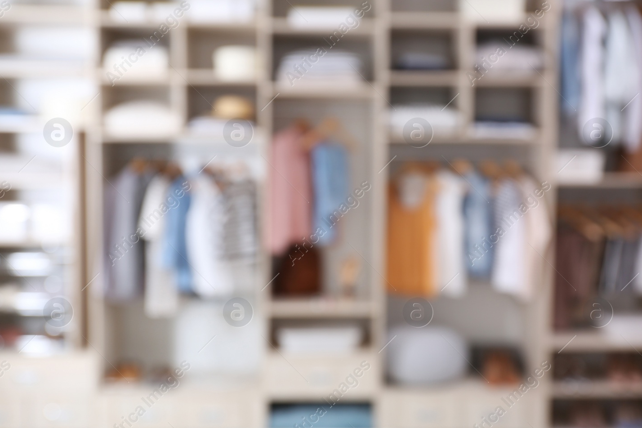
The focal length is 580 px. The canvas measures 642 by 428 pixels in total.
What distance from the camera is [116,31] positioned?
310cm

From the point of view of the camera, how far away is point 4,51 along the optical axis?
326cm

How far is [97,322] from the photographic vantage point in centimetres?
293

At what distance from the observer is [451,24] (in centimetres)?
290

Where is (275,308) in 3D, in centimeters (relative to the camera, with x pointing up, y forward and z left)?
(-49, 295, 23)

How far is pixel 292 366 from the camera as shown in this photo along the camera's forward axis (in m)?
2.92

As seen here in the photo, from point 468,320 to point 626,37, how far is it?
1718 millimetres

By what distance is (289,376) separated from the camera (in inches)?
115

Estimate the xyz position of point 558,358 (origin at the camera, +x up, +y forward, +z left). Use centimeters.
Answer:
(-77, 305, -127)

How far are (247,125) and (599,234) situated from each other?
1.88m

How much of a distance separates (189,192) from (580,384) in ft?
7.35

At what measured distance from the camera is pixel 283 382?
2925 millimetres

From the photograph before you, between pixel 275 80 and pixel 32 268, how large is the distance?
5.39ft

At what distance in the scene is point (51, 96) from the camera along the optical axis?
321 centimetres

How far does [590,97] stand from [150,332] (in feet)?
8.82

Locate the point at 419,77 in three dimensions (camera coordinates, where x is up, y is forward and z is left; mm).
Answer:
(685, 2897, -496)

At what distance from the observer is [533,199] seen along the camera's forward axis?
9.54ft

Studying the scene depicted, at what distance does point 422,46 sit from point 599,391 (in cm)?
209
